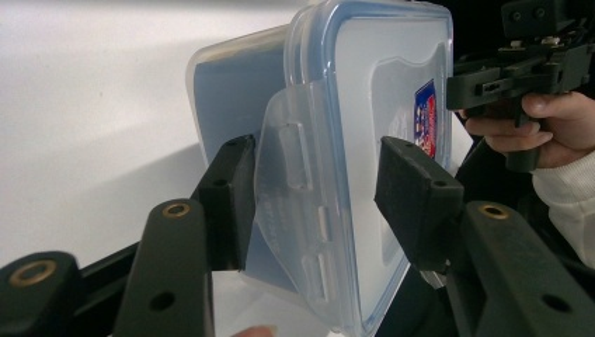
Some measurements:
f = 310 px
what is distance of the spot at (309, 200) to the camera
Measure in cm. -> That's 10.4 cm.
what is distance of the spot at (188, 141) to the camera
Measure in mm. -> Around 177 mm.
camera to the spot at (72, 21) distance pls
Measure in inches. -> That's 6.3 in.
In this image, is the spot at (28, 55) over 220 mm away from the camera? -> Nope.
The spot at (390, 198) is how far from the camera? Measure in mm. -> 102 mm.
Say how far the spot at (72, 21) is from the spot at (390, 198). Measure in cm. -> Roughly 18.4 cm in a straight line.
